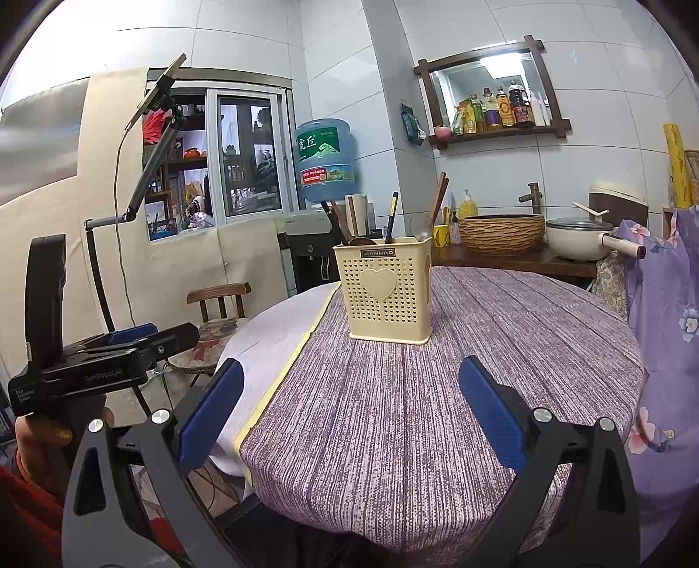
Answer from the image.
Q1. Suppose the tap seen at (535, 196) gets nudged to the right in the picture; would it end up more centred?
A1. No.

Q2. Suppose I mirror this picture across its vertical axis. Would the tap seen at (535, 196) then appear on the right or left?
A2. Left.

